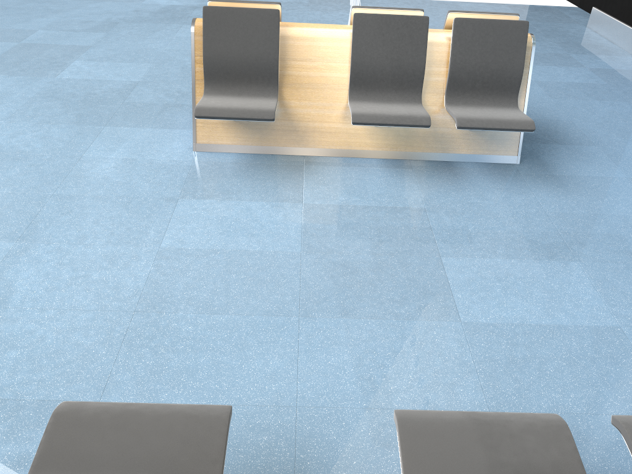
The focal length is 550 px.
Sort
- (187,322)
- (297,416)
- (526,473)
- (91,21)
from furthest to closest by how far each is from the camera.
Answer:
(91,21) → (187,322) → (297,416) → (526,473)

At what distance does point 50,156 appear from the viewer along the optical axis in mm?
3623

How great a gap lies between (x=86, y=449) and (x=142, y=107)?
3432 mm

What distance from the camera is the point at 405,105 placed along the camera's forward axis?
361cm

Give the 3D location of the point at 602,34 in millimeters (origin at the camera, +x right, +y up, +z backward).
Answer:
(3621, 2553, -6913)

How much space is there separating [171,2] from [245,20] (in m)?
4.49

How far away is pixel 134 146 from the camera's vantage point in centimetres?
379

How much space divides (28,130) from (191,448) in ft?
10.8

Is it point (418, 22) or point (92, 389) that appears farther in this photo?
point (418, 22)

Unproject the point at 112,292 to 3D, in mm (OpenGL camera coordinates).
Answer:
(-948, -257, -2551)

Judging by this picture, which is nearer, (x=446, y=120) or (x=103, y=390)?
(x=103, y=390)

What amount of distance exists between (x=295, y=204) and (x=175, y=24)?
424cm

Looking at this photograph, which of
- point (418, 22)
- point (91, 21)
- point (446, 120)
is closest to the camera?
point (418, 22)

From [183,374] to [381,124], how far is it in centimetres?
196

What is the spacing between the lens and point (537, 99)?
16.2 ft

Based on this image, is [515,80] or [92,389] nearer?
[92,389]

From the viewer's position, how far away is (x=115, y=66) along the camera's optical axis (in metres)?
5.15

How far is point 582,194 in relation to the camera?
3522mm

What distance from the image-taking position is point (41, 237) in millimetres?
2876

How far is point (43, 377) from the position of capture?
2130 mm

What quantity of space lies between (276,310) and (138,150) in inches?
73.3

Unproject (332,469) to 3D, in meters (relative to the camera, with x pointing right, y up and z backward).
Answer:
(0.06, -0.79, -1.87)

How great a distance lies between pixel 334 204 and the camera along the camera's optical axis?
3.28m
